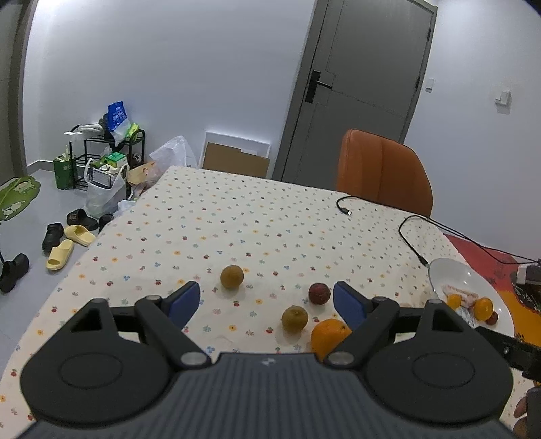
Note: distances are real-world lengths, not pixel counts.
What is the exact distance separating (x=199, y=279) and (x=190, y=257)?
39mm

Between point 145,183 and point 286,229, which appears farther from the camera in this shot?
point 145,183

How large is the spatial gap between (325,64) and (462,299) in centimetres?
160.6

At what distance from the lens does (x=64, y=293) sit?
196 mm

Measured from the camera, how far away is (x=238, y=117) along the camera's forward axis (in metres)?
1.600

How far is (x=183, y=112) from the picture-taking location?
1.567m

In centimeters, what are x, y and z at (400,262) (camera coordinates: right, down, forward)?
(23.2, 6.4, 39.4)

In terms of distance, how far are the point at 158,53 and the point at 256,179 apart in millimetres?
1525

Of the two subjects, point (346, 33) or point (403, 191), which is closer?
point (403, 191)

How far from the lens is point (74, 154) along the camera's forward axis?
1551mm

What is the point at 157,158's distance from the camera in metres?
1.493

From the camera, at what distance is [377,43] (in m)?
1.271

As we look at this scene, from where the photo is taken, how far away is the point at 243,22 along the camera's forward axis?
123.9 centimetres

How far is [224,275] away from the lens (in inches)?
10.53

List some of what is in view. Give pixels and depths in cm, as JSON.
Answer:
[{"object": "brownish-yellow round fruit", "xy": [231, 276], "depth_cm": 26.7}, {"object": "plate", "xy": [449, 270], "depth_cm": 35.8}, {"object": "dark red fruit", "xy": [320, 293], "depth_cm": 27.3}, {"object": "orange chair", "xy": [382, 170], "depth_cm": 75.9}]

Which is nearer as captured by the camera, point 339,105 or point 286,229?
point 286,229

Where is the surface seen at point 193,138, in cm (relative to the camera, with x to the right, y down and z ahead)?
(-53.2, -62.1, 166.9)

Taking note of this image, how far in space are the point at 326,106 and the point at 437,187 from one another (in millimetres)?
893
